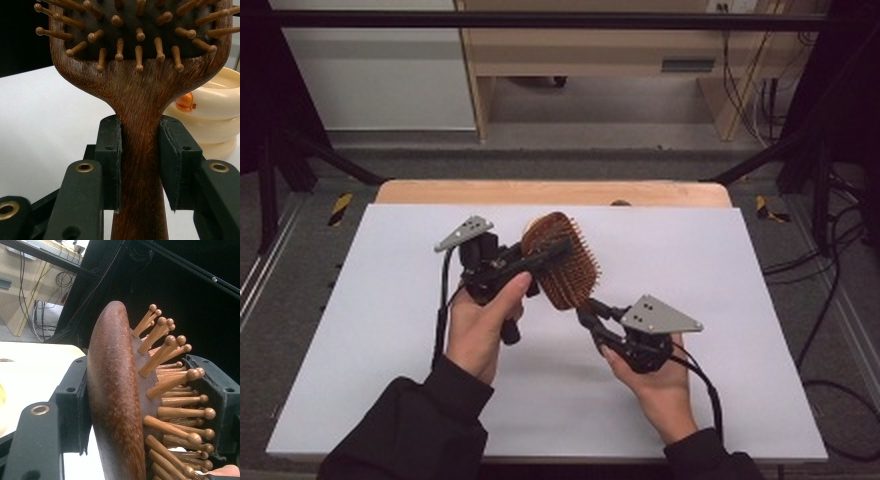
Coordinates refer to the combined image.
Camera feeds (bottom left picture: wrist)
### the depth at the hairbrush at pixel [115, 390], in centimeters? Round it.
7 centimeters

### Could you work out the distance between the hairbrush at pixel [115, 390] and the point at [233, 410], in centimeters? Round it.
4 centimeters

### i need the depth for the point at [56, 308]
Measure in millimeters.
1879 millimeters

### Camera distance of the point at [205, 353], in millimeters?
1167 millimeters

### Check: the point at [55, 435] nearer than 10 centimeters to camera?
yes

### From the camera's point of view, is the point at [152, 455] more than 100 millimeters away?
no

